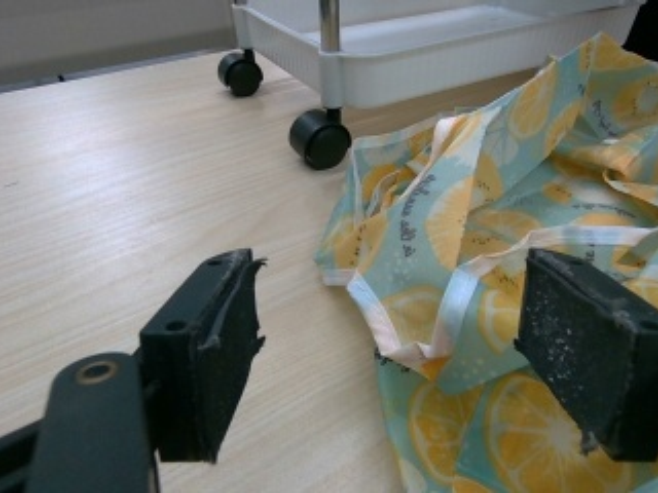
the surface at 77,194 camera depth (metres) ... 0.297
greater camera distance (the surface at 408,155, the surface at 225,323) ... surface at 408,155
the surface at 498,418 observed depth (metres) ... 0.153
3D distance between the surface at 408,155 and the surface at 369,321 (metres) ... 0.145
